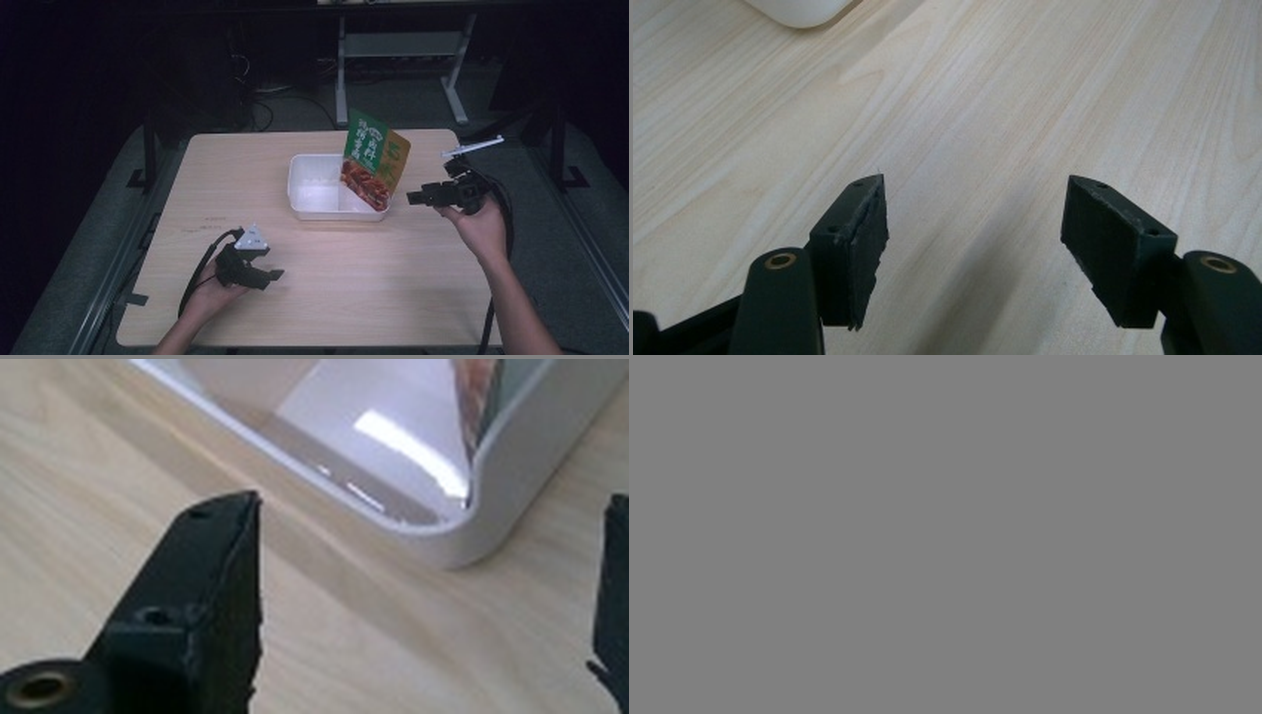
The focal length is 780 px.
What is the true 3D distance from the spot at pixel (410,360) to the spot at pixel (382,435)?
34 millimeters.
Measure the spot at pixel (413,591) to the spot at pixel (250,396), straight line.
95 millimeters.
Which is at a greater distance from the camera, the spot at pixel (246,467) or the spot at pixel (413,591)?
The spot at pixel (246,467).
